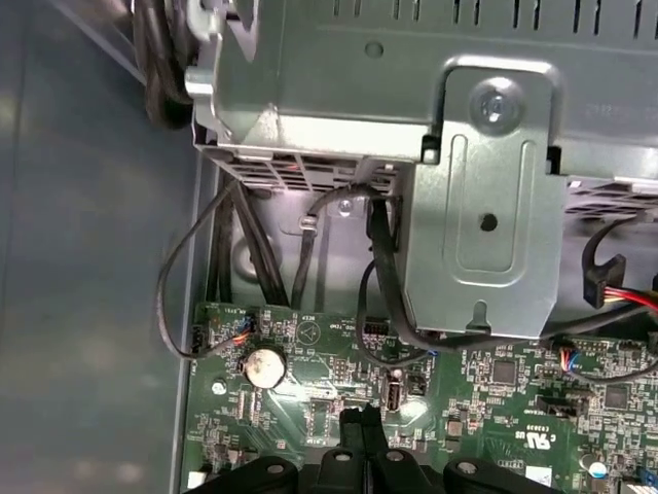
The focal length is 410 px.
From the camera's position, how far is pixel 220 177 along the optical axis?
8.30 inches

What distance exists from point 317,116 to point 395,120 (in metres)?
0.025

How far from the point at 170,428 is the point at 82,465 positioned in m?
0.074

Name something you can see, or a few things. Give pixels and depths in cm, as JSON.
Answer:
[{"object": "metal drive cage", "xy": [483, 197], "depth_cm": 12.8}, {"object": "coin battery", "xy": [264, 366], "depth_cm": 20.6}]

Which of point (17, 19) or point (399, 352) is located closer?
point (17, 19)

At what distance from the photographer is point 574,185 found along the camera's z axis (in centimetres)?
13.8

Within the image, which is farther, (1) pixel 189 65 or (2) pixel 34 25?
(1) pixel 189 65

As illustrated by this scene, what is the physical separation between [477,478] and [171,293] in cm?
14.5

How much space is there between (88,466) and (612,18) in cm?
22.3

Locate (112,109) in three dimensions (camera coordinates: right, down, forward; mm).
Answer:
(-70, -46, 131)

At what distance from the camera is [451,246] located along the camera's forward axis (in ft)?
0.420

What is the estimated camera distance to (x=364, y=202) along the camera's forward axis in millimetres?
222

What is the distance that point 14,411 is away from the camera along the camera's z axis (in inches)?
3.92

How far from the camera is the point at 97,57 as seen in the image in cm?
12.0

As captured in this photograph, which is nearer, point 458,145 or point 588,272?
point 458,145

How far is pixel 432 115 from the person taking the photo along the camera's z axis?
129mm

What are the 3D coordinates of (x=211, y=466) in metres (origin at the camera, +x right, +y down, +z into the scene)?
(-0.061, 0.112, 0.212)

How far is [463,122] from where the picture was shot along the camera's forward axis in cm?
12.8
